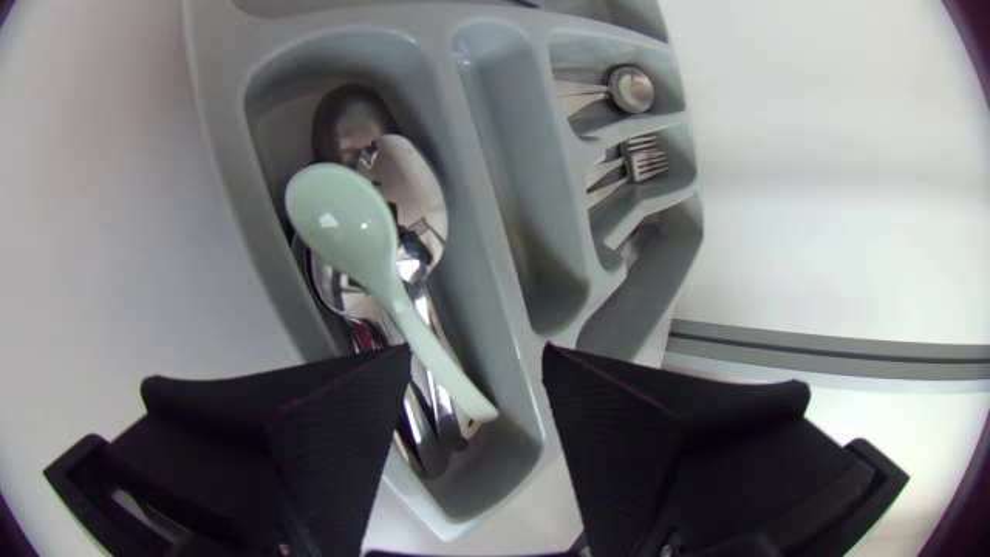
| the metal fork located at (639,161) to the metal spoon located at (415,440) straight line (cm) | 27.0 |
